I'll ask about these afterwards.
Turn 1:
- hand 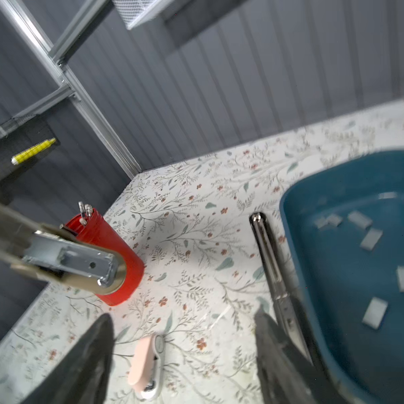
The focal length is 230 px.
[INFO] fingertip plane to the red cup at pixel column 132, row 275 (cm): 26.7
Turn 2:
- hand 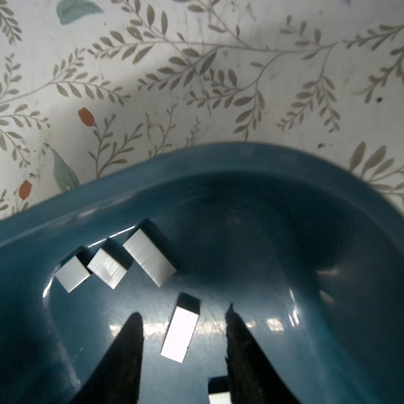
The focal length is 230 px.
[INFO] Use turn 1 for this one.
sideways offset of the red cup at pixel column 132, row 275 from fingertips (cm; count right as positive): -9.8
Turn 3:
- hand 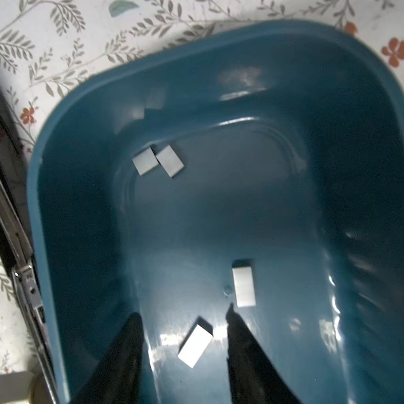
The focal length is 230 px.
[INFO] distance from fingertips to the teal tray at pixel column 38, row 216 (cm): 7.8
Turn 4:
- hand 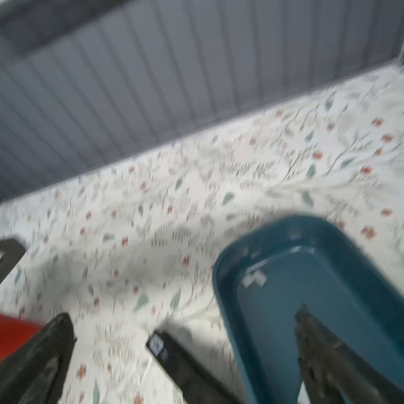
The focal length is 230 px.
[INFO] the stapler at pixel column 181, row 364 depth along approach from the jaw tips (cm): 9.4
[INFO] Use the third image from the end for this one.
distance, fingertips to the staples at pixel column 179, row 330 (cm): 2.4
